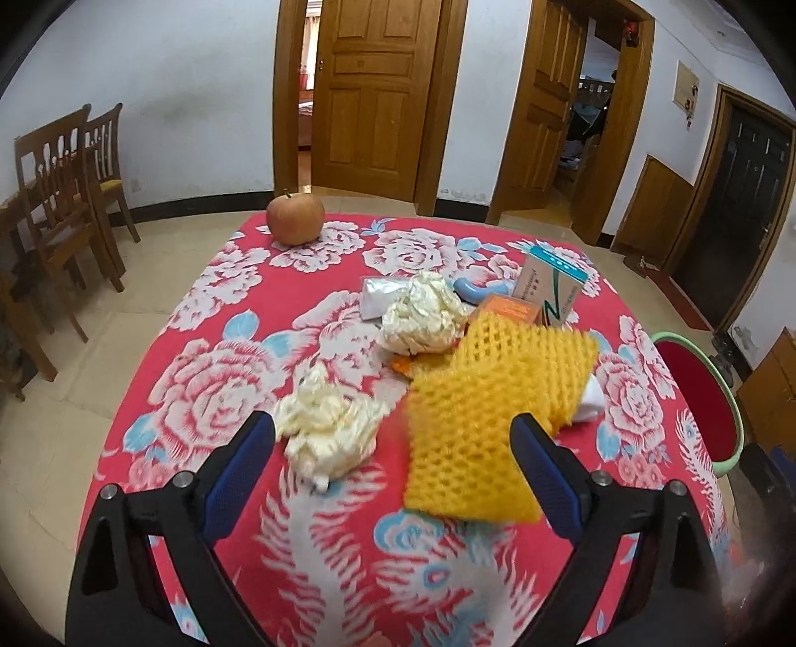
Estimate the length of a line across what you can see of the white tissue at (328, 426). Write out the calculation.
True size ≈ 5.3 cm
Edges: (293, 392), (364, 461)
Apparent size = sqrt((364 - 293)^2 + (461 - 392)^2) = 99 px
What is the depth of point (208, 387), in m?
0.191
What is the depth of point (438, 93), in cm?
129.6
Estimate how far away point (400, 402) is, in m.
0.206
